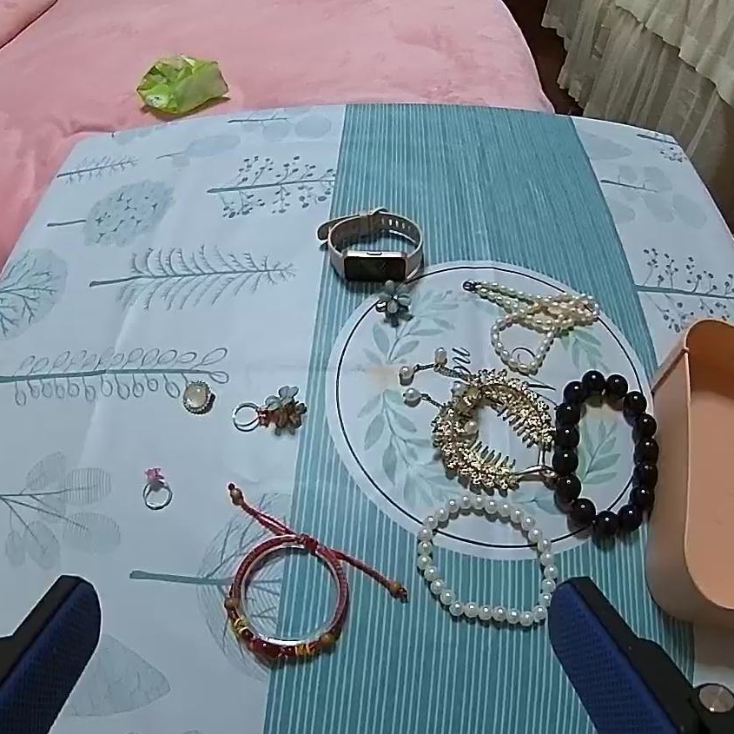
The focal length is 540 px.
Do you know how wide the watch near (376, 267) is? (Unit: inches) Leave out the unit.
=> 2.7
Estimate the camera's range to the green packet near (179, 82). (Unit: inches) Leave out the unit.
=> 26.0
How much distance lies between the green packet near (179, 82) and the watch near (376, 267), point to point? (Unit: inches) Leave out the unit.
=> 22.9
